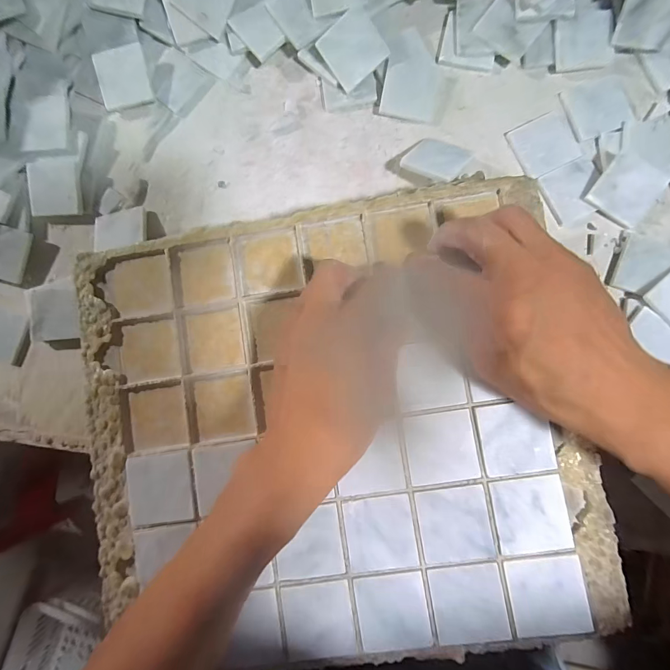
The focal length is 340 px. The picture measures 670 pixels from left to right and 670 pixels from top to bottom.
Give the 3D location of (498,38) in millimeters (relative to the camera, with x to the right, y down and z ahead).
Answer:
(142, -258, 297)

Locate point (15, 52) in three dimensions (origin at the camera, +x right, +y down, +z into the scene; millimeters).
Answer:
(-287, -254, 306)

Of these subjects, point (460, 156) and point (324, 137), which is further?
point (324, 137)

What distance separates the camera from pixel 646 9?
0.919 ft

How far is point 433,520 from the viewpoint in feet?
0.77

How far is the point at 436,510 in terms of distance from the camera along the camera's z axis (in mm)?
235

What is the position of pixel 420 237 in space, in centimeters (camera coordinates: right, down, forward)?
(6.4, -7.4, 25.7)

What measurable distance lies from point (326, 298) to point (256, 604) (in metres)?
0.22

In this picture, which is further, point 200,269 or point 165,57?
point 165,57

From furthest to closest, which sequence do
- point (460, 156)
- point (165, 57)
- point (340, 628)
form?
point (165, 57)
point (460, 156)
point (340, 628)

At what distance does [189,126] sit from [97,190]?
105 mm

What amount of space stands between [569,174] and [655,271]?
0.352ft

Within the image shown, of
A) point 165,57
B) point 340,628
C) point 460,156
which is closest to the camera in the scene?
point 340,628

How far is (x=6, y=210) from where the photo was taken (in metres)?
0.31

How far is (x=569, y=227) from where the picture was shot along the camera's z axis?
29.6 centimetres

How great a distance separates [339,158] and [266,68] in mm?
112

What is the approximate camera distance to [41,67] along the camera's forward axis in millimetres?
311

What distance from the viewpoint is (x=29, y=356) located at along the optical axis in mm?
309

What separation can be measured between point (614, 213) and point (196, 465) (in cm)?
39.3

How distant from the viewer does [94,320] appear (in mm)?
264

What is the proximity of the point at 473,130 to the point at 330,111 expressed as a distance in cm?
13.3

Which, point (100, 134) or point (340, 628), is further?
point (100, 134)

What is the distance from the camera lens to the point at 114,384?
0.26m
